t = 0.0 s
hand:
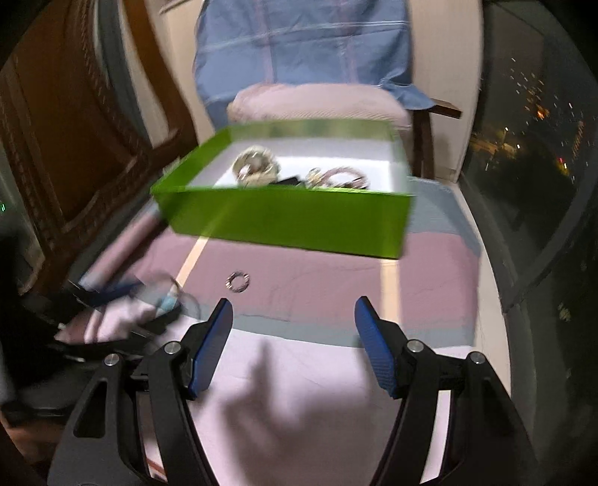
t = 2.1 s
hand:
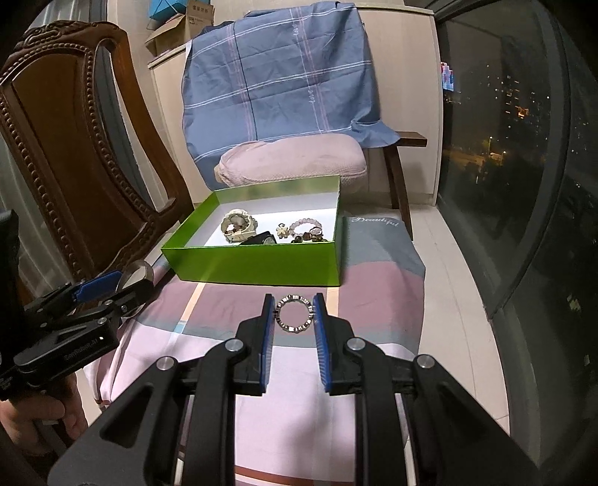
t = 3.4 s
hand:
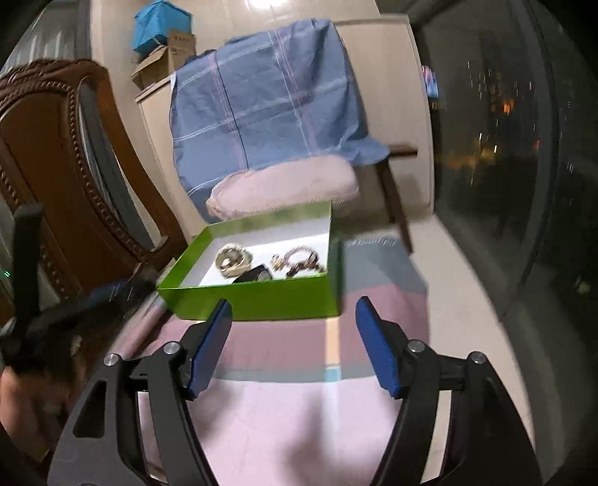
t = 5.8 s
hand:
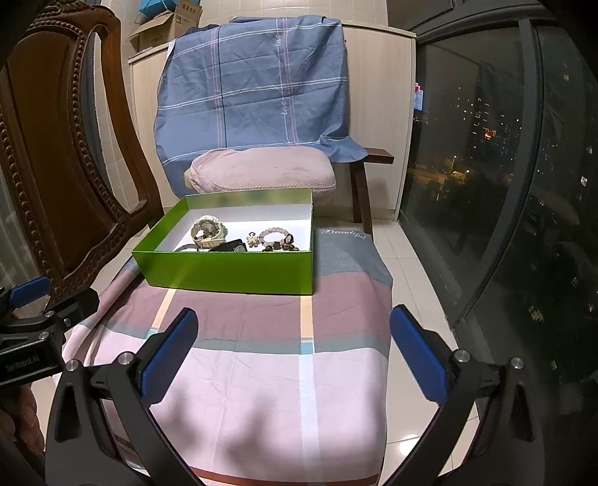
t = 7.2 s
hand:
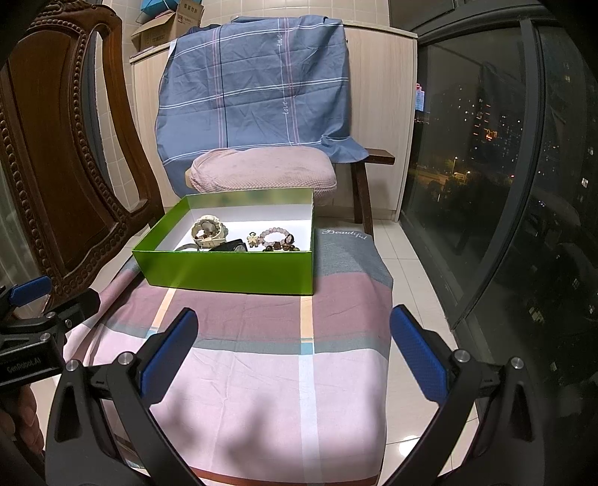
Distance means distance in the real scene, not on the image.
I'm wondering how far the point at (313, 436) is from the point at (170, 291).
Around 0.284m.
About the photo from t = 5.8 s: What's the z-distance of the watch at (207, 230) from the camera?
The watch at (207, 230) sits about 0.425m away.
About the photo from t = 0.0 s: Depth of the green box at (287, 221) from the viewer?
Its depth is about 0.205m.
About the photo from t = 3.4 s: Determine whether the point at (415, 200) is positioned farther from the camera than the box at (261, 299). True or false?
True.
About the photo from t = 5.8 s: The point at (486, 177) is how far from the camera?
It's roughly 0.536m from the lens.
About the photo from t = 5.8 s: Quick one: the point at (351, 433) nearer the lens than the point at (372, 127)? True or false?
True.
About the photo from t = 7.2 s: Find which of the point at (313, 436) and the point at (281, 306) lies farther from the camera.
It would be the point at (281, 306).
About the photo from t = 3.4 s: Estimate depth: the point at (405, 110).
Roughly 0.871m.
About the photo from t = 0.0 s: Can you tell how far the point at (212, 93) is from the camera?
Roughly 0.771m.
